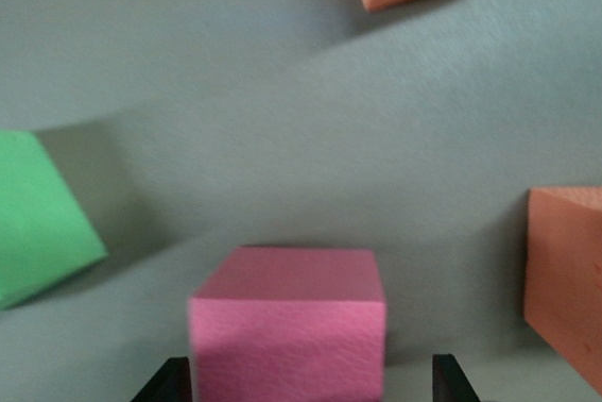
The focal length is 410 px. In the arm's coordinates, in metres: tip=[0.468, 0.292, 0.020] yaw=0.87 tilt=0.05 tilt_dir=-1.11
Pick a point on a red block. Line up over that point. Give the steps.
Red block: pixel (287, 323)
Spot straight below the gripper: (313, 361)
Offset right in the image ≈ -0.004 m
Offset up in the image ≈ 0.034 m
Image right, in the arm's axes = (cos(yaw), sin(yaw)) = (cos(0.87), sin(0.87)) = (0.645, 0.764)
Image up, in the arm's axes = (-sin(yaw), cos(yaw)) = (-0.764, 0.645)
Move = offset right * image right + offset up * image up = -0.004 * (0.645, 0.764) + 0.034 * (-0.764, 0.645) = (-0.029, 0.019) m
Goal = tip + move = (0.468, 0.292) + (-0.029, 0.019) = (0.439, 0.311) m
Length of the move = sqrt((-0.029)^2 + 0.019^2) = 0.035 m
Lined up before the move (within 0.02 m)? 0.035 >= 0.02, so no
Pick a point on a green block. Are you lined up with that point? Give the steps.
Green block: pixel (48, 240)
Spot straight below the gripper: (313, 361)
Offset right in the image ≈ -0.099 m
Offset up in the image ≈ 0.051 m
Image right, in the arm's axes = (cos(yaw), sin(yaw)) = (cos(0.87), sin(0.87)) = (0.645, 0.764)
Image up, in the arm's axes = (-sin(yaw), cos(yaw)) = (-0.764, 0.645)
Move = offset right * image right + offset up * image up = -0.099 * (0.645, 0.764) + 0.051 * (-0.764, 0.645) = (-0.103, -0.043) m
Goal = tip + move = (0.468, 0.292) + (-0.103, -0.043) = (0.365, 0.249) m
Length of the move = sqrt((-0.103)^2 + (-0.043)^2) = 0.112 m
Lined up (within 0.02 m)? 0.112 >= 0.02, so no
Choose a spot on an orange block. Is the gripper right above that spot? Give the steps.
Orange block: pixel (600, 297)
Spot straight below the gripper: (313, 361)
Offset right in the image ≈ 0.096 m
Offset up in the image ≈ 0.035 m
Image right, in the arm's axes = (cos(yaw), sin(yaw)) = (cos(0.87), sin(0.87)) = (0.645, 0.764)
Image up, in the arm's axes = (-sin(yaw), cos(yaw)) = (-0.764, 0.645)
Move = offset right * image right + offset up * image up = 0.096 * (0.645, 0.764) + 0.035 * (-0.764, 0.645) = (0.035, 0.096) m
Goal = tip + move = (0.468, 0.292) + (0.035, 0.096) = (0.503, 0.388) m
Length of the move = sqrt(0.035^2 + 0.096^2) = 0.102 m
Lined up (within 0.02 m)? 0.102 >= 0.02, so no
